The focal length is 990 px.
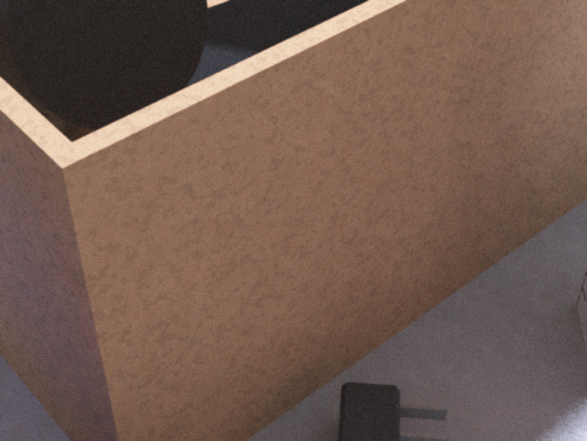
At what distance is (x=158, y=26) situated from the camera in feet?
1.146

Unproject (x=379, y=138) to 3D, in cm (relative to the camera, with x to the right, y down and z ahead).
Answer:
(2.9, -2.8, 33.5)

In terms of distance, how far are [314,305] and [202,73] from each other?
0.122 m

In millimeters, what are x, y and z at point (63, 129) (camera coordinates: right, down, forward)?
(-113, -45, 486)

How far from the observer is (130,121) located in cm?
25.9

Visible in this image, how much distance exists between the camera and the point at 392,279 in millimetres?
397

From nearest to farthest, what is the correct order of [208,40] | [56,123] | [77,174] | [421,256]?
1. [77,174]
2. [421,256]
3. [208,40]
4. [56,123]

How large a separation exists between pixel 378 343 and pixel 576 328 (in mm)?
87

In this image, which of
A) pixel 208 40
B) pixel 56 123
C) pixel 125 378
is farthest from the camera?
pixel 56 123

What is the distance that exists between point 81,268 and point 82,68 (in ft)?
0.300

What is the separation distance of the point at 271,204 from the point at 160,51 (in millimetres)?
78

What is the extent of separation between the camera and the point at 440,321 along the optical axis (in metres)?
0.432

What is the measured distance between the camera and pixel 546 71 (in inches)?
15.31

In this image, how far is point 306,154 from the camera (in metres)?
0.312

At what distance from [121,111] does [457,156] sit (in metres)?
0.127

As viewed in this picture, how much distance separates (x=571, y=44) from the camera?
39.1 centimetres

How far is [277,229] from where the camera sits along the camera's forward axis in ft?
1.061

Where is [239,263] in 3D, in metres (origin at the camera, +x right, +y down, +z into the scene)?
(-0.017, 0.014, 0.319)

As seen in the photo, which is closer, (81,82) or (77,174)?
(77,174)

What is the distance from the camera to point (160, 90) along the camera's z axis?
35.6cm

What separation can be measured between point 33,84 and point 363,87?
0.109 metres

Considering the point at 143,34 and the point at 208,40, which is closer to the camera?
the point at 143,34

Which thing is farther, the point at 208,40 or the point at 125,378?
the point at 208,40
